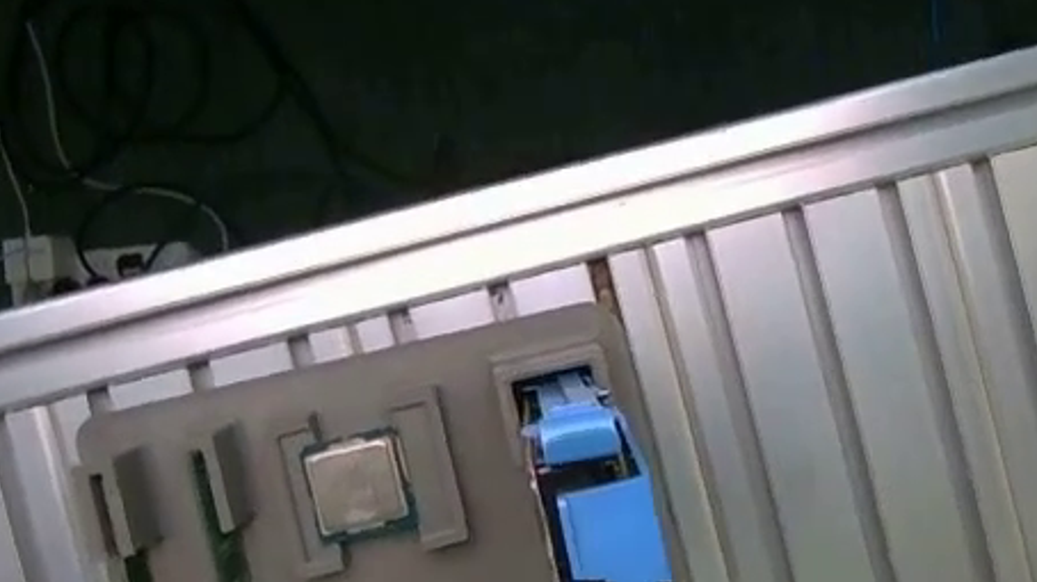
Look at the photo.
Question: Can the hand, opened 60mm, get around the square silver processor chip?
(A) No
(B) Yes
Answer: B

Question: Report the depth value at the square silver processor chip.
(A) 469mm
(B) 670mm
(C) 329mm
Answer: C

